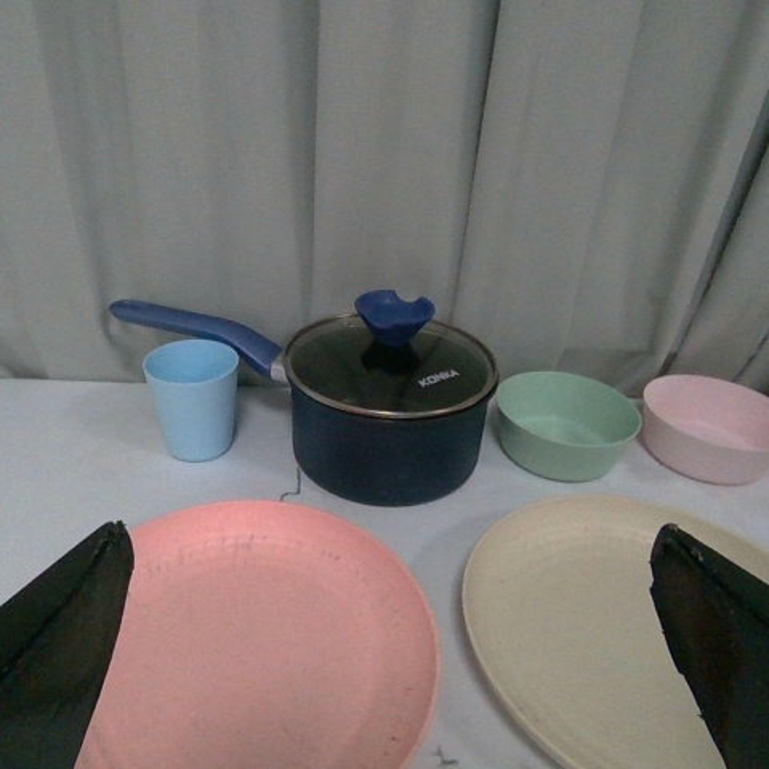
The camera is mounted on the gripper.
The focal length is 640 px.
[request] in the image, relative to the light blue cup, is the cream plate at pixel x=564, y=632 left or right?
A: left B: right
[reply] B
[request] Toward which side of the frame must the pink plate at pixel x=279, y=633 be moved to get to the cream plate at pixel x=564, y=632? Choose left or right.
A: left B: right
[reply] B
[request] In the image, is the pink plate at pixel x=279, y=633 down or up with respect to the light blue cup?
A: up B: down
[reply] B
